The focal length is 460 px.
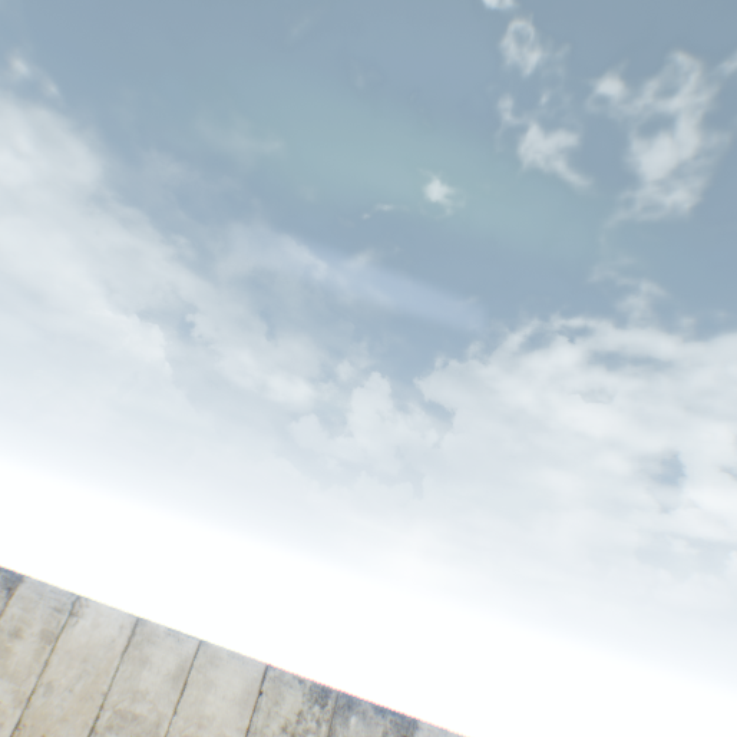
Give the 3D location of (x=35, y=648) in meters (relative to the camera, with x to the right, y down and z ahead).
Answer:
(-5.76, 4.82, 7.84)

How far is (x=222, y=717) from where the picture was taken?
24.2 ft

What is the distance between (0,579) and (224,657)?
177 inches

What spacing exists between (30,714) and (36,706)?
129 millimetres

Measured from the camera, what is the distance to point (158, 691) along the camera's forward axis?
7544mm

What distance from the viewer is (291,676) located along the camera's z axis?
760 centimetres

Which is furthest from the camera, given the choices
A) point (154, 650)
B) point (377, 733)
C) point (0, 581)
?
point (0, 581)

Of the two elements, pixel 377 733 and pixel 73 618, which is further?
pixel 73 618

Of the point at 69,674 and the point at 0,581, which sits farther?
the point at 0,581

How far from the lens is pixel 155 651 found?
778 cm

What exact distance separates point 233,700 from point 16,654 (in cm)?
389

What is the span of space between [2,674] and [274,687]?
466cm

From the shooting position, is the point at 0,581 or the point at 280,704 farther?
the point at 0,581

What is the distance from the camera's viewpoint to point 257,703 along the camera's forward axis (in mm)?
7453

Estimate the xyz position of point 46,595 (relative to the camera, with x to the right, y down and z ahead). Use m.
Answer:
(-5.82, 4.08, 8.18)

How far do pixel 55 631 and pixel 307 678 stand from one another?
4494 millimetres

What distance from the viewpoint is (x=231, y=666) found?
7.67 m

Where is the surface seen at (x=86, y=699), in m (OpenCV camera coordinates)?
(-4.64, 5.41, 7.53)

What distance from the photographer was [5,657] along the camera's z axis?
7.80 meters

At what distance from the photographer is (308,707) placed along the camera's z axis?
742cm

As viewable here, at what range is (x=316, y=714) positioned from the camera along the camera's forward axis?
7.38 meters

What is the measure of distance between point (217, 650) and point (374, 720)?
2781mm

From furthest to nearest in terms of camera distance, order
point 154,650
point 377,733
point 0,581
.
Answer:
point 0,581, point 154,650, point 377,733
